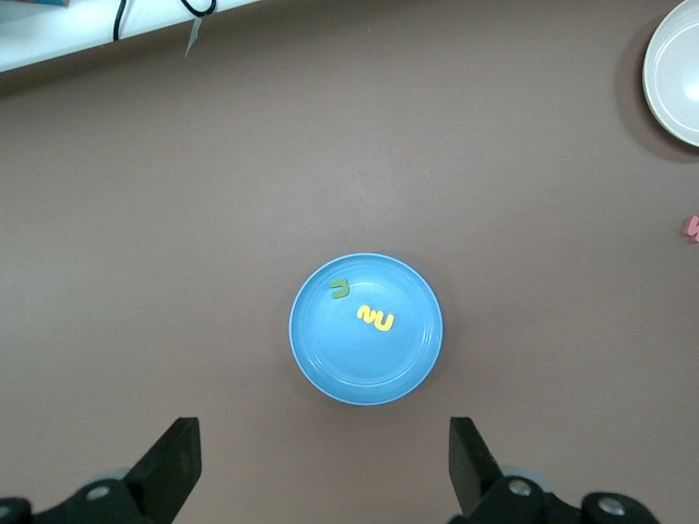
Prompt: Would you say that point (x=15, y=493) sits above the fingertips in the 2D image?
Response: No.

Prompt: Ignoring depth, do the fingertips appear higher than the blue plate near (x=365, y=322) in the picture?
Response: No.

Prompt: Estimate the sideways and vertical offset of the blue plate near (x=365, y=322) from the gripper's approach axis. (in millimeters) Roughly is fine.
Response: 26 millimeters right and 46 millimeters down.

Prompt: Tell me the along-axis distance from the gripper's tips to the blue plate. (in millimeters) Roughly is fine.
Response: About 392 millimeters.

